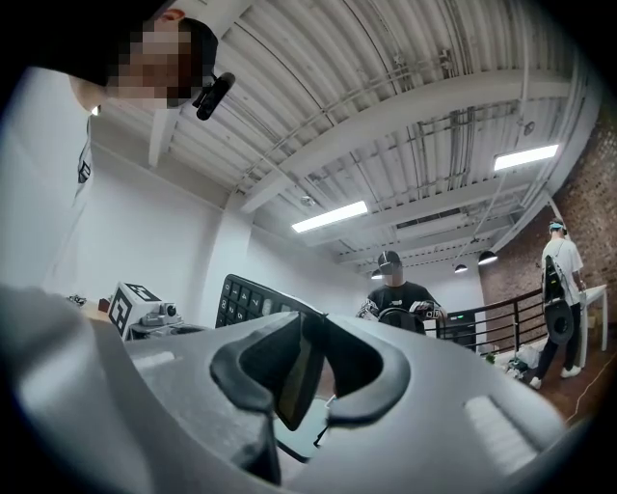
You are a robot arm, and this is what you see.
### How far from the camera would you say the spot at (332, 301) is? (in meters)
4.13 m

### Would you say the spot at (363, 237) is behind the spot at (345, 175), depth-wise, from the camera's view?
yes

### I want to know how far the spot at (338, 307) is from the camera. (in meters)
4.31 m

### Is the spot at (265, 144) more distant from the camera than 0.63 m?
yes

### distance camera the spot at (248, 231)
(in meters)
2.37 m

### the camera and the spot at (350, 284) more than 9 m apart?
no

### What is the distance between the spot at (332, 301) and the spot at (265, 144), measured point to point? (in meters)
4.09 m

